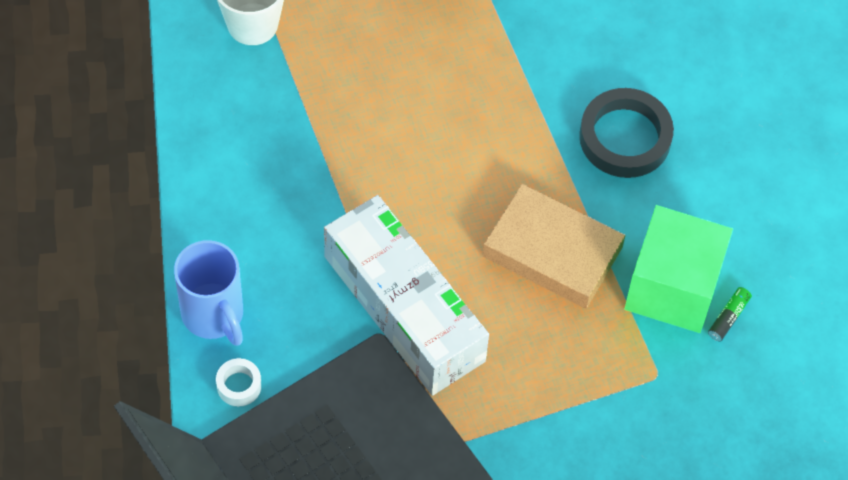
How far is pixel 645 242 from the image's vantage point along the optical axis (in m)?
2.360

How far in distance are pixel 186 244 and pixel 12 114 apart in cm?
119.2

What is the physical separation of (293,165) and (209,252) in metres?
0.191

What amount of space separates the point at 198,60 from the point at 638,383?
0.638m

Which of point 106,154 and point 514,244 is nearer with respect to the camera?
point 514,244

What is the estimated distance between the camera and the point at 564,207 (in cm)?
244.0

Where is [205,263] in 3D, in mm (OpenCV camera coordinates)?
(-235, 25, 2371)

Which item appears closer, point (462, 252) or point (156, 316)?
point (462, 252)

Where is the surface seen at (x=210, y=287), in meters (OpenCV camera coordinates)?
(-0.234, 0.052, 2.412)

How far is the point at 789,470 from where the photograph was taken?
91.93 inches

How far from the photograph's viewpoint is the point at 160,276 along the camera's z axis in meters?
3.415

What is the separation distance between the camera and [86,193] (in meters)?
3.480

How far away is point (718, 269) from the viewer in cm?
234.7

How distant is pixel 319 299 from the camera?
2.414 meters

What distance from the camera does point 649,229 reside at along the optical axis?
2.367 metres

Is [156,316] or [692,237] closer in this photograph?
[692,237]

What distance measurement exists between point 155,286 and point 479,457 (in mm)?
1186
